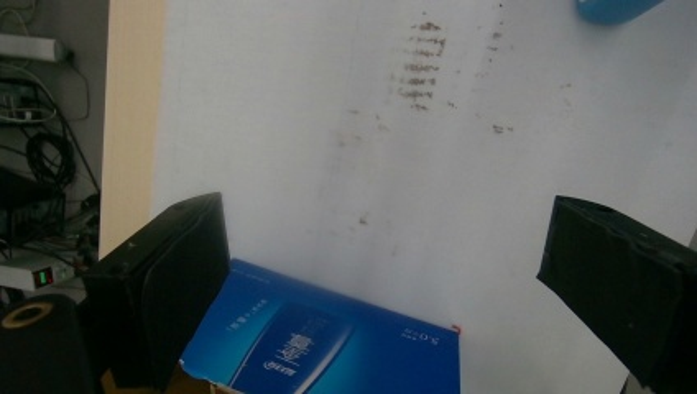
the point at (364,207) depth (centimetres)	34.1
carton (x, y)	(321,348)
